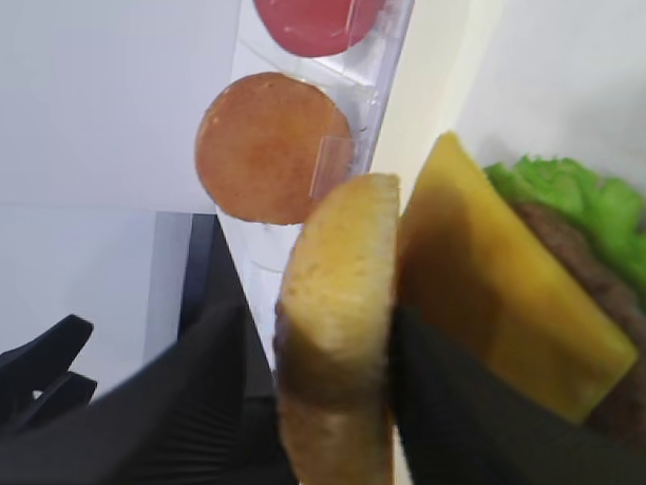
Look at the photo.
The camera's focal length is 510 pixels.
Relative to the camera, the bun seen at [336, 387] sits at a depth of 11 cm.
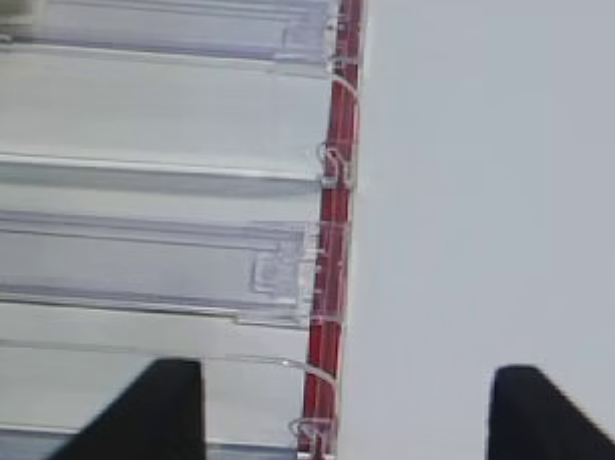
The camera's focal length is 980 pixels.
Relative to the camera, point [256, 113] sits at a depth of 38 cm.
